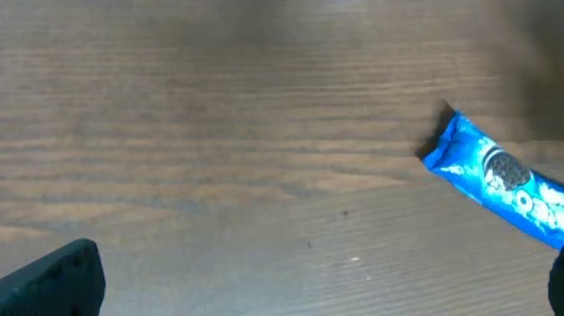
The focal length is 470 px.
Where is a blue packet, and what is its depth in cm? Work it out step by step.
Location: (541, 208)
Edge pixels: (514, 224), (544, 177)
Apparent size = √((544 − 514)² + (224 − 177)²) = 56 px
Real size ≈ 4.5 cm
Depth = focal length × real size / apparent size = 470 × 4.5 / 56 = 37.8 cm
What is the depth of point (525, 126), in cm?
44.3
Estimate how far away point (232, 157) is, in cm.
37.0
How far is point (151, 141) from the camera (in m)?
0.36
